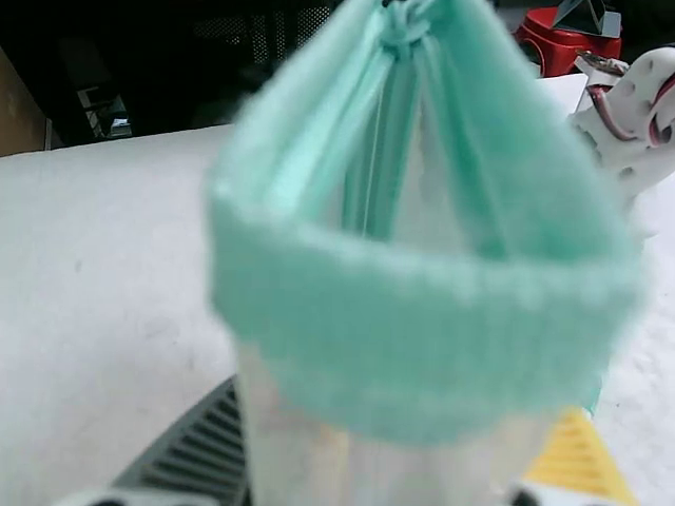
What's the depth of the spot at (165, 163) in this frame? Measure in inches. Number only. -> 16
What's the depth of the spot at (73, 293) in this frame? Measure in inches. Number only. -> 12
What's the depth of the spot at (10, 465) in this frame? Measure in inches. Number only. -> 9
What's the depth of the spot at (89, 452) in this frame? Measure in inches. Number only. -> 9
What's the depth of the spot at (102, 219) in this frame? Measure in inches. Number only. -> 14
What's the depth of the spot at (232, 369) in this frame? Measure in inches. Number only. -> 11
